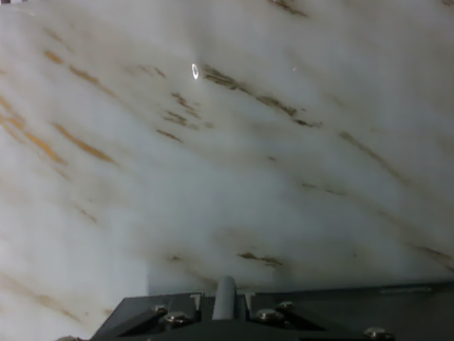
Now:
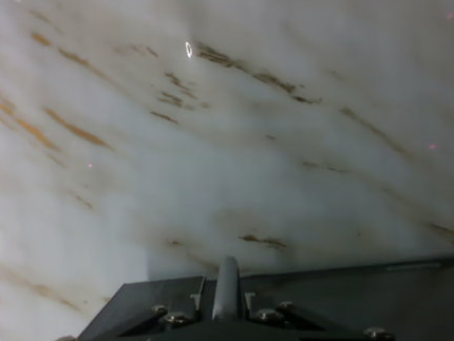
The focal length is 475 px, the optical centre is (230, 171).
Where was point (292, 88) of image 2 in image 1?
[294, 111]
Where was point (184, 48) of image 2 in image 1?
[190, 70]
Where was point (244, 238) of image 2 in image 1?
[242, 255]
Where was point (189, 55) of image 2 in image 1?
[195, 77]
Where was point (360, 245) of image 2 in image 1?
[355, 266]
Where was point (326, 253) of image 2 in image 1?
[322, 273]
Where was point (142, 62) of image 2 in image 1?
[149, 82]
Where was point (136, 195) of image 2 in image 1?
[139, 210]
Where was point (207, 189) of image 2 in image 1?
[208, 207]
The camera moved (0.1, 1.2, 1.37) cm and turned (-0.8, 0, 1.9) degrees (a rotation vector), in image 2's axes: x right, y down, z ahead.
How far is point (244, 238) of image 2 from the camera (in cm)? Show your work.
In image 1: (242, 255)
Lens distortion: small
Corrected for the turn = (242, 255) rotated by (0.8, 0, -1.9) degrees = (245, 248)
Shift in y = 248 - 238 = 10 px
Pixels from centre = 248 - 171 = 77 px
Depth = (focal length × move down - pixels from centre × move ahead) / shift = (475 × 1.2 - 77 × 1.37) / 10 = (570 - 105.49) / 10 = 464.51 / 10 = 46.5 cm
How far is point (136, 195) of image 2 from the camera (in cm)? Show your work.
In image 1: (139, 210)
Lens distortion: small
Corrected for the turn = (139, 210) rotated by (0.8, 0, -1.9) degrees = (140, 206)
Shift in y = 206 - 195 = 11 px
Pixels from centre = 206 - 171 = 35 px
Depth = (focal length × move down - pixels from centre × move ahead) / shift = (475 × 1.2 - 35 × 1.37) / 11 = (570 - 47.95) / 11 = 522.05 / 11 = 47.5 cm
